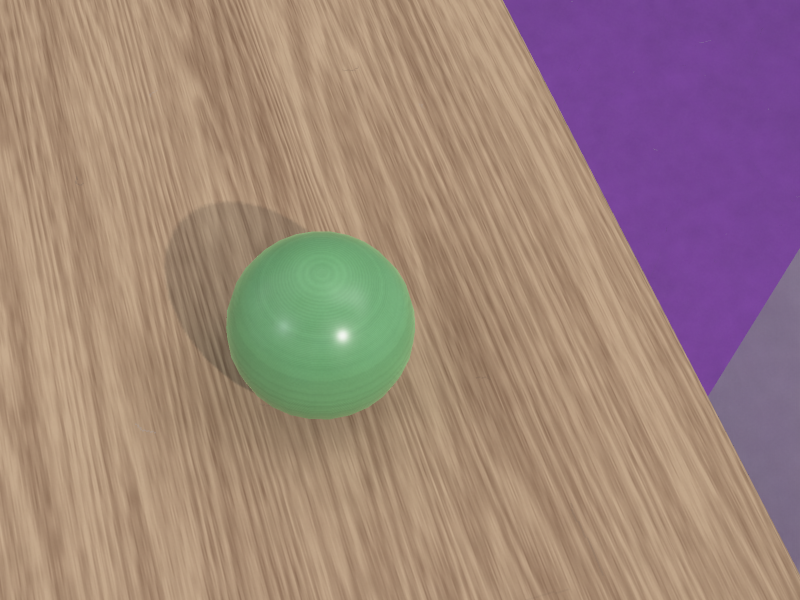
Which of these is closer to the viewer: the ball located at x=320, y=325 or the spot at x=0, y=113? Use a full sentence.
Of the ball located at x=320, y=325 and the spot at x=0, y=113, the shallower in depth is the ball located at x=320, y=325.
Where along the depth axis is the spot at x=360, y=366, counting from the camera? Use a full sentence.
The z-distance from the camera to the spot at x=360, y=366 is 326 mm.
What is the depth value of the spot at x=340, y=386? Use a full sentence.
Relative to the camera, the spot at x=340, y=386 sits at a depth of 327 mm.
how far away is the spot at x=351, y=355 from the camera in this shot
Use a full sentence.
Judging by eye, the spot at x=351, y=355 is 323 mm from the camera.
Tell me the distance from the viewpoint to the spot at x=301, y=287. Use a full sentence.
The spot at x=301, y=287 lies at roughly 323 mm from the camera.
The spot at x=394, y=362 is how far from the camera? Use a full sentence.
Along the camera's viewing axis, the spot at x=394, y=362 is 335 mm out.
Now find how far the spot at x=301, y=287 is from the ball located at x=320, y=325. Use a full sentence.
The direct distance between the ball located at x=320, y=325 and the spot at x=301, y=287 works out to 12 mm.
